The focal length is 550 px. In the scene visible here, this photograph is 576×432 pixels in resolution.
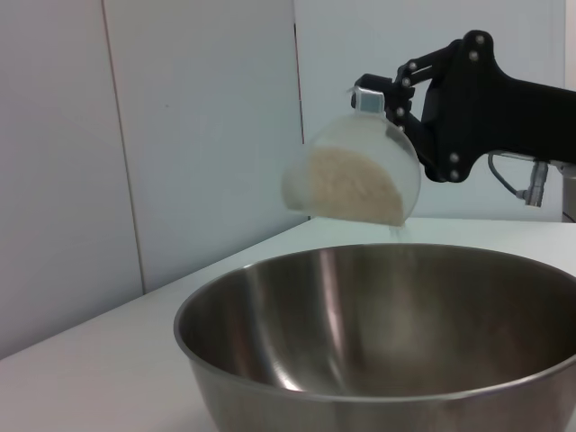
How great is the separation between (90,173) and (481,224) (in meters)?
0.539

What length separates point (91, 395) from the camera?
40.6cm

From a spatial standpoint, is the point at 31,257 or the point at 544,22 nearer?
the point at 31,257

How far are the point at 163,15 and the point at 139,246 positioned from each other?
27.3 cm

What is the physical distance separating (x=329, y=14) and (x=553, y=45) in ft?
1.093

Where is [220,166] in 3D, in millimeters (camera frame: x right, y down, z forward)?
(-84, -71, 745)

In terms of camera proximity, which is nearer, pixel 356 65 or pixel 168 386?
pixel 168 386

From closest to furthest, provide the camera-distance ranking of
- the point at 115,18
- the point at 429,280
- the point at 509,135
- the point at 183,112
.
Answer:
the point at 509,135, the point at 429,280, the point at 115,18, the point at 183,112

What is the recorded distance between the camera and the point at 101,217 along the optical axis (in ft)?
1.912

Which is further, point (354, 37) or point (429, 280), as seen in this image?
point (354, 37)

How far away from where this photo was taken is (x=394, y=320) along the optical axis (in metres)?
0.395

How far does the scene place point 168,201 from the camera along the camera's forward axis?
2.177 ft

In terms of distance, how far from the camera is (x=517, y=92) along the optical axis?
0.297m

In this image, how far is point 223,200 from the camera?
29.61 inches

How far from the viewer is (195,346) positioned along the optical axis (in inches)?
11.92

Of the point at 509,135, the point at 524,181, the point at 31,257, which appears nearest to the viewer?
the point at 509,135

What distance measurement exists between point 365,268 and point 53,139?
0.330 m

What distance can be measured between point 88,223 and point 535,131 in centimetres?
43.5

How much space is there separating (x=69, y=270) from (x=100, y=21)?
26.0cm

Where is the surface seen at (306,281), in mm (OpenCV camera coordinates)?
(18, 47, 404)

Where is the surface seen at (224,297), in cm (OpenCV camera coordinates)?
(-3.7, 5.2, 35.6)

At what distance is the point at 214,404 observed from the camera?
0.815ft

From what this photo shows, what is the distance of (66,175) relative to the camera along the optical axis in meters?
0.547
